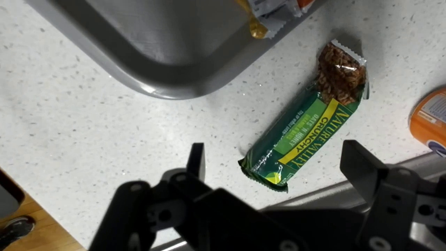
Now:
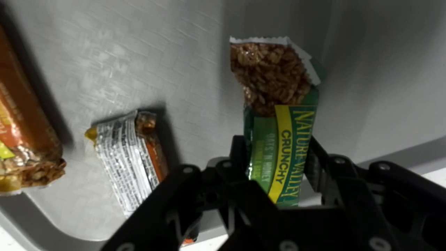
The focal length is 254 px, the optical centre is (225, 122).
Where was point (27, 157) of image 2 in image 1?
out of view
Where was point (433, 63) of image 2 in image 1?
out of view
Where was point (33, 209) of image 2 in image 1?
[107, 27]
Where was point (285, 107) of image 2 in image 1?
moved
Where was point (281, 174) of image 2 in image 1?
moved
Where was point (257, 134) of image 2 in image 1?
moved
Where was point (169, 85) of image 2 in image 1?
out of view
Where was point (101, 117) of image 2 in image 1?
out of view
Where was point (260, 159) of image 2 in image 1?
moved
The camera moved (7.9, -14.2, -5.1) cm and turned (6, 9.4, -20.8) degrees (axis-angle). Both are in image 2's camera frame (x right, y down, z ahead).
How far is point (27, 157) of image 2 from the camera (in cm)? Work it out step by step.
Match in image 1: out of view, so can't triangulate
Estimated depth ≈ 16.1 cm
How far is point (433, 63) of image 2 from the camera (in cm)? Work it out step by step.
Match in image 1: out of view, so can't triangulate
Estimated depth ≈ 19.1 cm
